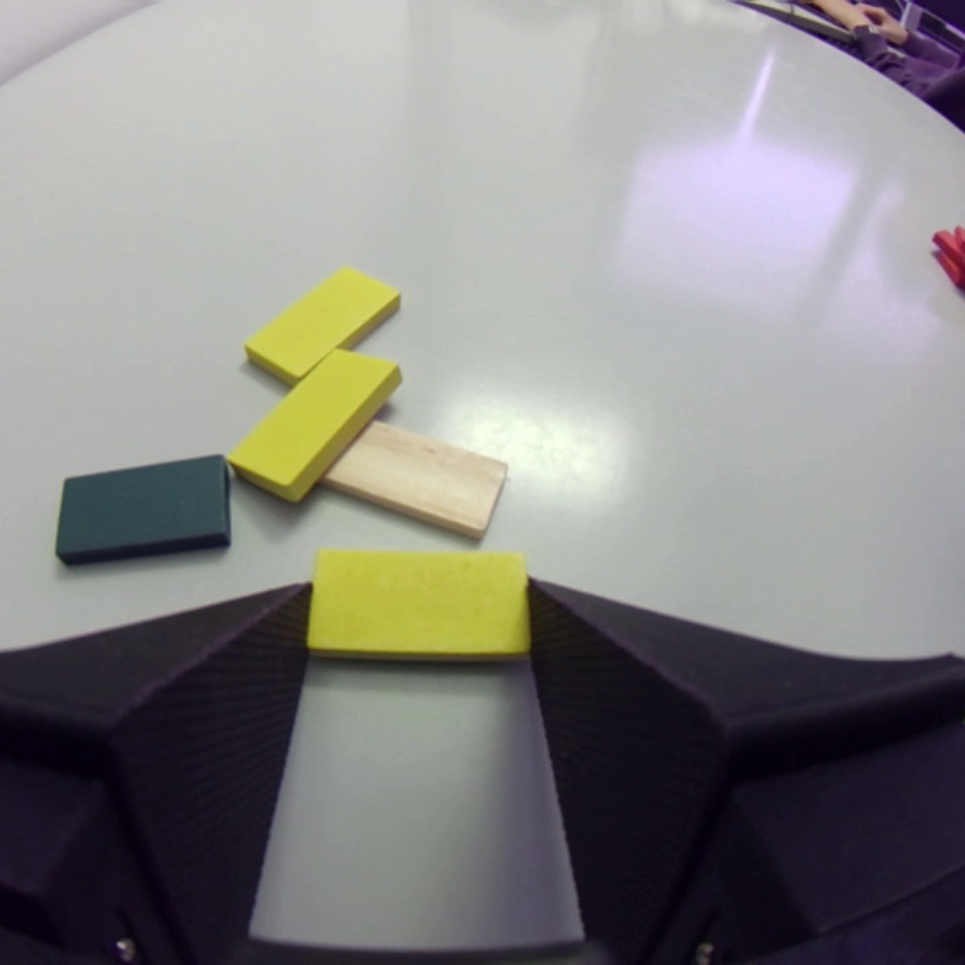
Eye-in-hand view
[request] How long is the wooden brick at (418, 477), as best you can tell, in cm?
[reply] approximately 3.5 centimeters
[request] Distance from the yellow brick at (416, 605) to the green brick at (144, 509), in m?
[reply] approximately 0.067 meters
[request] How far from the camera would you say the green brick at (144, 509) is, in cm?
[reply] approximately 12.5 centimeters
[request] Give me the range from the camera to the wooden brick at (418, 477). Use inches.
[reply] approximately 5.2 inches
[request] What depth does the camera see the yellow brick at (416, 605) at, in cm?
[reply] approximately 14.2 centimeters
